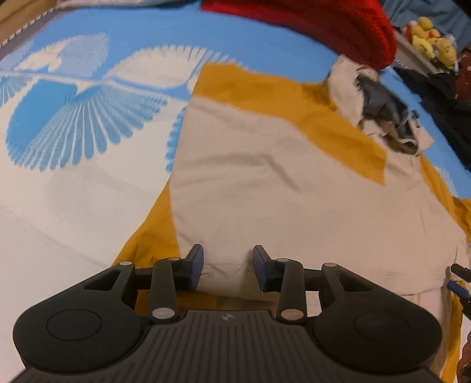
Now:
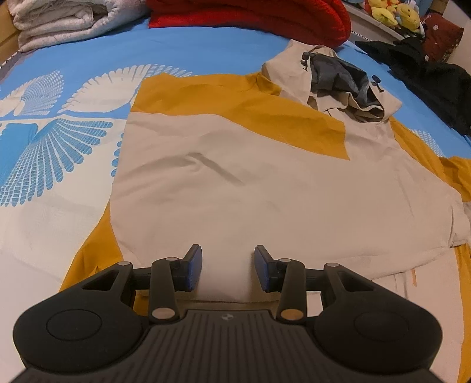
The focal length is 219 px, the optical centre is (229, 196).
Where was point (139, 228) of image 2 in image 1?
[204, 221]
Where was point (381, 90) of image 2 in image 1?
[418, 126]
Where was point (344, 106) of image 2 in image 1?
[384, 133]
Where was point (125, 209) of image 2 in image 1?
[189, 199]
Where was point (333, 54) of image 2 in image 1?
[377, 78]
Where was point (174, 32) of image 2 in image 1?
[228, 20]
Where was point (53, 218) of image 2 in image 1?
[92, 192]
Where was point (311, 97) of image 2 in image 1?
[361, 120]
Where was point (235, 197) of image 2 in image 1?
[299, 205]
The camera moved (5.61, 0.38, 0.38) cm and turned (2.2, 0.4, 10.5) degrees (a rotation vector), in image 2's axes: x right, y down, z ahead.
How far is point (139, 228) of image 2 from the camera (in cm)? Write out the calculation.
Match in image 1: (204, 221)
Lens distortion: too large to triangulate
Depth ≈ 16.4 cm
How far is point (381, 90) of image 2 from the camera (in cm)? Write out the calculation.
Match in image 1: (418, 126)
Lens distortion: too large to triangulate
Depth ≈ 28.3 cm
